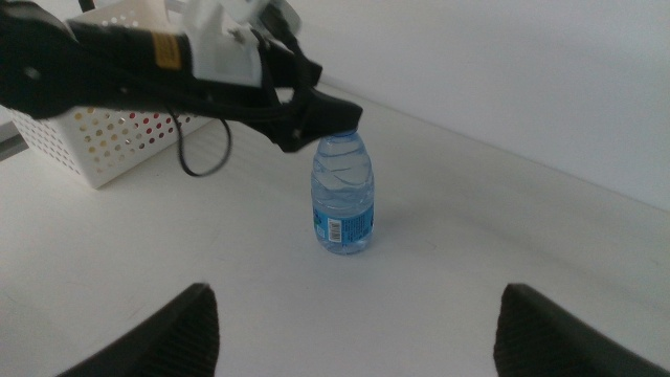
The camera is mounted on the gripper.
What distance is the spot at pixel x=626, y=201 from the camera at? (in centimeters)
approx. 55.8 centimeters
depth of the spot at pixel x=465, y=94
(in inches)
approx. 25.7 inches
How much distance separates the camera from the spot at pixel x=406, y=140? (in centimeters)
approx. 67.2 centimeters
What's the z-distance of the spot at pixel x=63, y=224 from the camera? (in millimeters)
approx. 558 millimeters
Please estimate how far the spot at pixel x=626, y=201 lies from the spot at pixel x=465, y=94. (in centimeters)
approx. 23.6 centimeters
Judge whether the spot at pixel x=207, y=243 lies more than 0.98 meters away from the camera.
no
